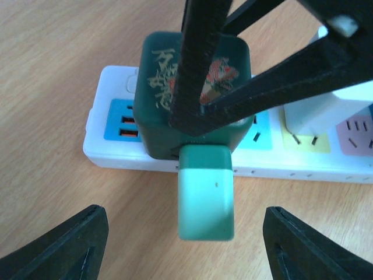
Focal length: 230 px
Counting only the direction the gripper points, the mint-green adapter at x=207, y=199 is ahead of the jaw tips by 1.1 cm.
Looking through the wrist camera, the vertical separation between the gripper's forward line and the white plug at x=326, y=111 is 2.9 cm up.
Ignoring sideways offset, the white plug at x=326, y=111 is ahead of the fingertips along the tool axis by 5.4 cm.
